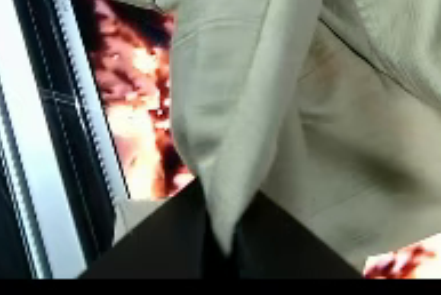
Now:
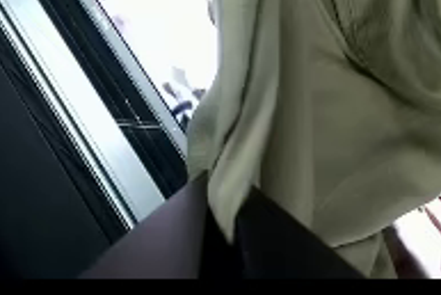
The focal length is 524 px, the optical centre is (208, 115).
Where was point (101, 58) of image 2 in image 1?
[52, 42]
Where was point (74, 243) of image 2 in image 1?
out of view
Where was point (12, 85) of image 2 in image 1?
out of view
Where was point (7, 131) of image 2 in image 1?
out of view
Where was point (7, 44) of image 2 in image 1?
out of view
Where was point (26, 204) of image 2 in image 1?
out of view
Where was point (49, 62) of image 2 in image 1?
out of view
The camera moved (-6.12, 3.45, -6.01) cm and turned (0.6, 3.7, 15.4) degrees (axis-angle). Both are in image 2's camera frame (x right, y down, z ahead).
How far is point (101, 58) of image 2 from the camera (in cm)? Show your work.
Same point in image 1: (52, 42)
Lens distortion: small
With the camera's turn undone = (52, 42) rotated by (-0.6, -3.7, -15.4) degrees = (1, 95)
Shift in x = 1 - 101 = -100 px
Pixels from centre = 1 - 208 = -207 px
Depth = (focal length × move right - pixels from centre × move ahead) / shift = (524 × (-6.12) - (-207) × (-6.01)) / (-100) = (-3206.88 - 1244.07) / (-100) = -4450.95 / (-100) = 44.5 cm
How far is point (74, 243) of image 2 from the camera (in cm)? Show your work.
Same point in image 1: out of view, so can't triangulate
Depth by eye ≈ 42.2 cm
